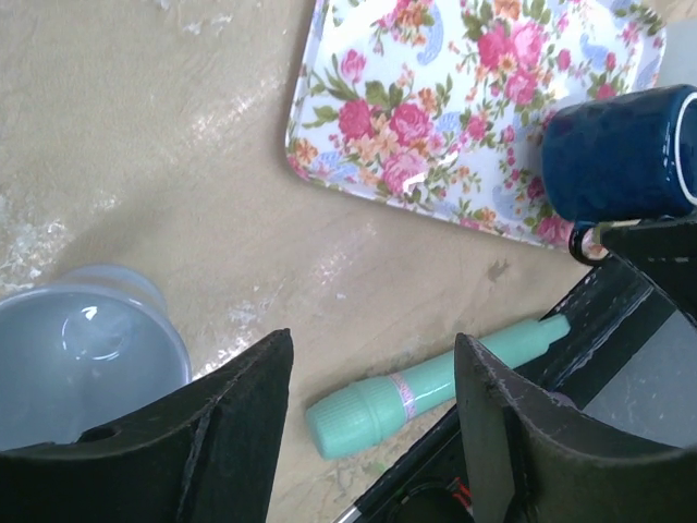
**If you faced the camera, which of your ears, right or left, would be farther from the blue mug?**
right

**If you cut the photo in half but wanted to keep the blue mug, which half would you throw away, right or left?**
left

